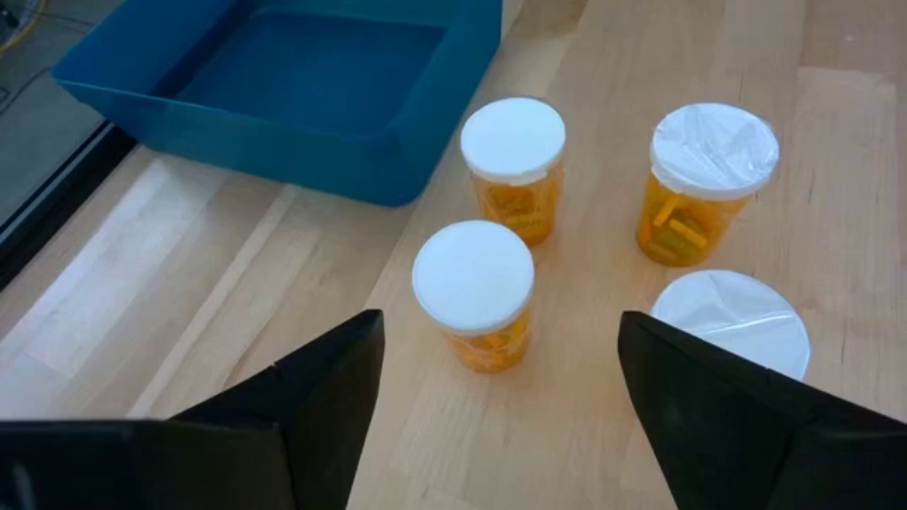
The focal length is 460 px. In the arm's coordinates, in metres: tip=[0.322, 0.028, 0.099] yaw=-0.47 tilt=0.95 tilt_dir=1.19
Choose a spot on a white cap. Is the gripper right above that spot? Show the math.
White cap: pixel (474, 269)
Going straight down, the gripper lands at: (513, 442)
Error right in the picture: about -0.009 m
Error up in the picture: about 0.046 m
Picture right, in the arm's axes = (cos(yaw), sin(yaw)) = (cos(-0.47), sin(-0.47)) = (0.892, -0.453)
Picture up, in the arm's axes = (-sin(yaw), cos(yaw)) = (0.453, 0.892)
Move = error right * picture right + error up * picture up = -0.009 * (0.892, -0.453) + 0.046 * (0.453, 0.892) = (0.013, 0.045) m
Target = tip + move = (0.322, 0.028) + (0.013, 0.045) = (0.335, 0.073) m
Distance to move = sqrt(0.013^2 + 0.045^2) = 0.047 m
Lined up (within 0.02 m)? 0.047 >= 0.02, so no
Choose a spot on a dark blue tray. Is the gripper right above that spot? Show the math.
Dark blue tray: pixel (306, 92)
Going straight down, the gripper lands at: (513, 442)
Error right in the picture: about -0.136 m
Error up in the picture: about 0.253 m
Picture right, in the arm's axes = (cos(yaw), sin(yaw)) = (cos(-0.47), sin(-0.47)) = (0.892, -0.453)
Picture up, in the arm's axes = (-sin(yaw), cos(yaw)) = (0.453, 0.892)
Move = error right * picture right + error up * picture up = -0.136 * (0.892, -0.453) + 0.253 * (0.453, 0.892) = (-0.007, 0.287) m
Target = tip + move = (0.322, 0.028) + (-0.007, 0.287) = (0.315, 0.315) m
Distance to move = sqrt((-0.007)^2 + 0.287^2) = 0.287 m
Lined up (within 0.02 m)? 0.287 >= 0.02, so no
